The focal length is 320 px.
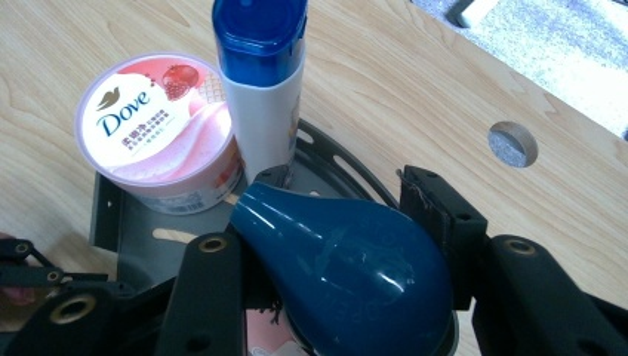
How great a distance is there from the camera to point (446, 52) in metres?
0.340

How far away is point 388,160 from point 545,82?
1.228 metres

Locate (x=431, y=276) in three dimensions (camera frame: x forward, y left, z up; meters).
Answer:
(0.073, -0.027, -0.022)

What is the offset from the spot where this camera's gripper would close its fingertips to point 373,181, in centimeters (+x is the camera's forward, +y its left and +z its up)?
(12.2, -3.6, 0.6)

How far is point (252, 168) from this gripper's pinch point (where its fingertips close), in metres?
0.100

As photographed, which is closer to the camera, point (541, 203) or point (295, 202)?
point (295, 202)

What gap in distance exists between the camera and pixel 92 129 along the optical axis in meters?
0.190

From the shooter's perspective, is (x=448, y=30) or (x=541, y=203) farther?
(x=448, y=30)

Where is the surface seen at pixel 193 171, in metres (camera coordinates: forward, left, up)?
(0.187, 0.070, 0.004)

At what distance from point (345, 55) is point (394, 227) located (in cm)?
28.0

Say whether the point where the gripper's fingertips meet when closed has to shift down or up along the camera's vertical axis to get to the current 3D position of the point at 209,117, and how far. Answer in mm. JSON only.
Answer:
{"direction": "up", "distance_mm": 46}

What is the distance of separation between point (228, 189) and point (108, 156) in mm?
84

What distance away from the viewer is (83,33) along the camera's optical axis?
29.9 centimetres

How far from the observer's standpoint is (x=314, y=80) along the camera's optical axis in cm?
30.8

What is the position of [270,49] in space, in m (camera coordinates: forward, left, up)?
(0.107, 0.014, 0.043)

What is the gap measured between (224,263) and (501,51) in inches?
56.33

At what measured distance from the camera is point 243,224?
8.4 centimetres

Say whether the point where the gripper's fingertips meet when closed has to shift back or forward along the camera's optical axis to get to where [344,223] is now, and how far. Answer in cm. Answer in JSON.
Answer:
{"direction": "back", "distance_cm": 3.2}

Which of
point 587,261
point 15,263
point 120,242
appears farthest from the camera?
point 587,261

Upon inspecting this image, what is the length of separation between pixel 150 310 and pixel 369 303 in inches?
1.84

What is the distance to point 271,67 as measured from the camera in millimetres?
113

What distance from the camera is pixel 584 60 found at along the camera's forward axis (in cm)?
122.7

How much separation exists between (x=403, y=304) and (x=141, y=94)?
0.200 metres

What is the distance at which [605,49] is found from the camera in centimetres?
125.9

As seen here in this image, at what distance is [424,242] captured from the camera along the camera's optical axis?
0.257 feet

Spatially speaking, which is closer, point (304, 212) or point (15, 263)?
point (304, 212)

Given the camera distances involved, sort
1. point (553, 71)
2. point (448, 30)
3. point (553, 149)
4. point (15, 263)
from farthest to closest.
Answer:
1. point (553, 71)
2. point (448, 30)
3. point (553, 149)
4. point (15, 263)
